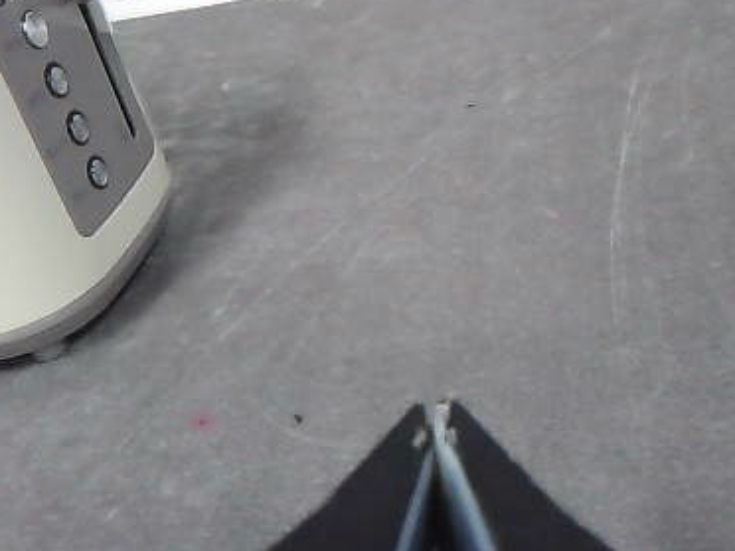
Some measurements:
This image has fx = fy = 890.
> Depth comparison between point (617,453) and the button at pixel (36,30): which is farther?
the button at pixel (36,30)
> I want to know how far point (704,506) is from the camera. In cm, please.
25.0 cm
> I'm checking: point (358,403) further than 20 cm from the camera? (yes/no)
yes
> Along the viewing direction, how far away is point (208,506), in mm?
297 mm
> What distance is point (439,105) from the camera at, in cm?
51.5 cm
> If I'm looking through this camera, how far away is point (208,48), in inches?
27.1 in
